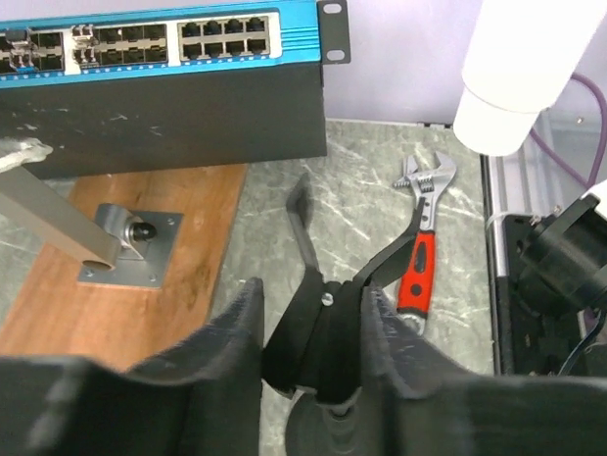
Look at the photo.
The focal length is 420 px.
Q1. Moving the wooden board seen at (114, 324) toward the metal bracket seen at (336, 44): is that a move to the left or to the right in this view?
A1. right

Q2. Using the wooden board seen at (114, 324) as the anchor, say whether the black clip seen at (312, 348) is right or left of it in the image.
A2. right

Q3. in terms of distance from the camera, is the metal bracket seen at (336, 44) farther or closer than the black clip seen at (312, 348)?
A3. farther

Q4. Which way, closer to the camera or farther from it, must the black clip seen at (312, 348) be carried to arrive at the wooden board seen at (114, 324)?
A4. farther

Q5. Judging by the image, which way, down or up, should the metal bracket seen at (336, 44) go to reach the black clip seen at (312, 348)?
A5. down

Q6. As seen in the frame, should the wooden board seen at (114, 324) be carried up or down to reach the metal bracket seen at (336, 44)?
A6. up

